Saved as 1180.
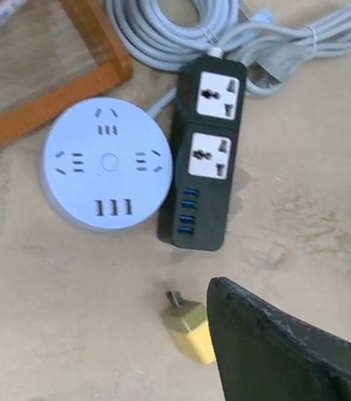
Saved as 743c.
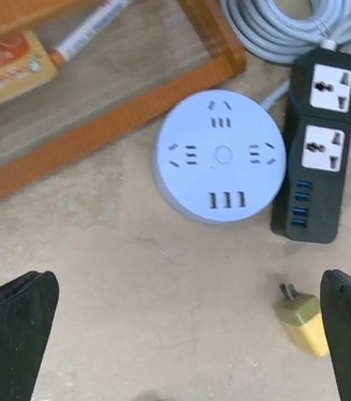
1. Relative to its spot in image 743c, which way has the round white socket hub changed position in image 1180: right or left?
Left
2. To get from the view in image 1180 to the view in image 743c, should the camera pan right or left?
Left
